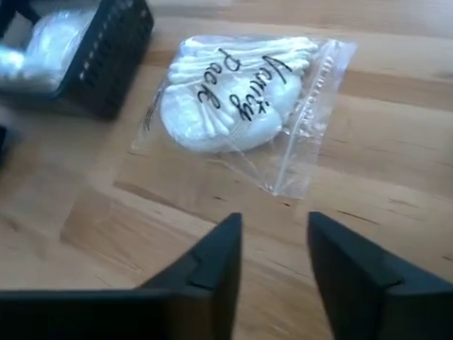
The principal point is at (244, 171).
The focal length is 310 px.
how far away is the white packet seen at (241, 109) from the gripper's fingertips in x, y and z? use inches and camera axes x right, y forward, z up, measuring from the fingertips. [-0.6, 1.7, 1.9]
